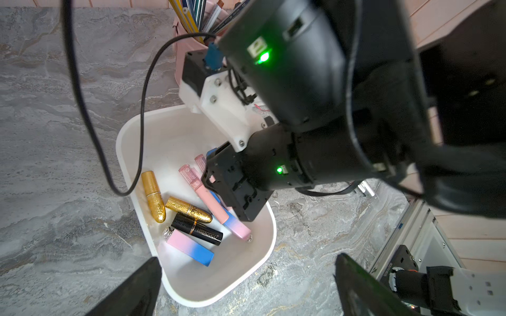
**Question:** Tell the distance of the fingers tips to the pink tube at <190, 177>. [cm]
**Answer:** 21.7

**Question:** Tell the distance of the fingers tips to the white storage box at <181, 135>. [cm]
**Answer:** 27.0

